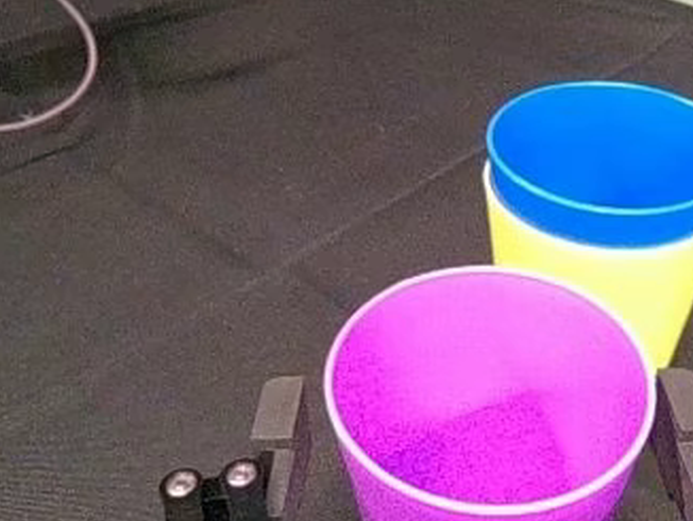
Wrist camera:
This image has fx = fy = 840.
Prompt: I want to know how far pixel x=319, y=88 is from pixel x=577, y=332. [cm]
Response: 28.6 centimetres

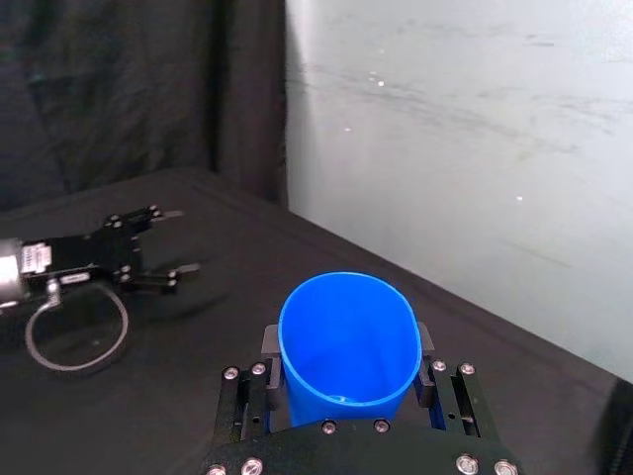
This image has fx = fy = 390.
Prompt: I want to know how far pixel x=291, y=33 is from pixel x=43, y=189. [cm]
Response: 61.7 centimetres

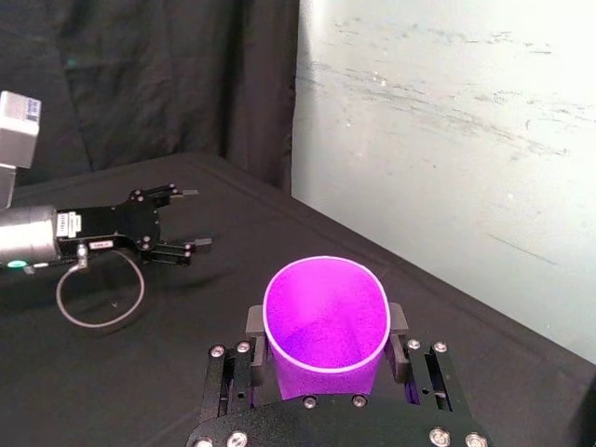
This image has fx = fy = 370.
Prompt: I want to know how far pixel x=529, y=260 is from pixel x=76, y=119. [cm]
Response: 88.7 centimetres

